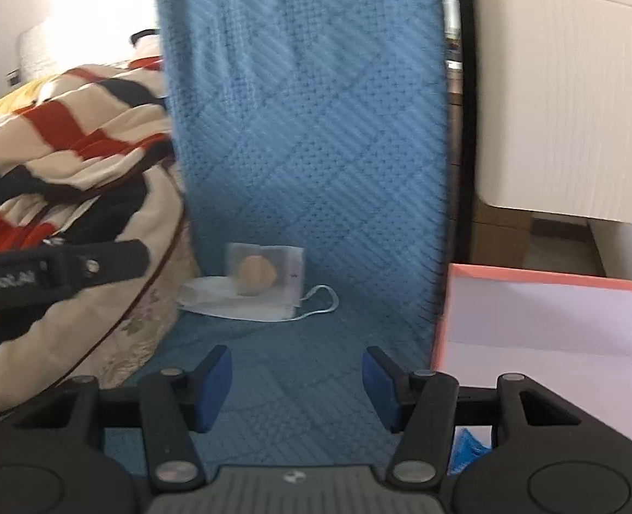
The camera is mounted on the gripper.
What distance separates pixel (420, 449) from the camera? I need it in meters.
about 0.06 meters
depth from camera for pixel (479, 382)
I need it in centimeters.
about 43 centimeters
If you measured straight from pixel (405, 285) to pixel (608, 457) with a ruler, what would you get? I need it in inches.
about 17 inches
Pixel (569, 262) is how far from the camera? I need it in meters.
about 1.10 meters
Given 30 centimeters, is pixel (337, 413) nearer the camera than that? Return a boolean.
false
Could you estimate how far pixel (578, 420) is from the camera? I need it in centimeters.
about 7 centimeters
